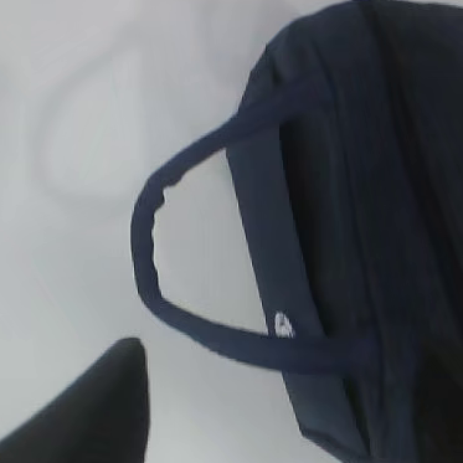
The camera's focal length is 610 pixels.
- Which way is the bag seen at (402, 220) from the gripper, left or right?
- Right
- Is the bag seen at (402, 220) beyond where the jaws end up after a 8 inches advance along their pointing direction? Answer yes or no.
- No
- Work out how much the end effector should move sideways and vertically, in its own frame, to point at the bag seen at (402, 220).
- 2.2 inches right; 1.0 inches down
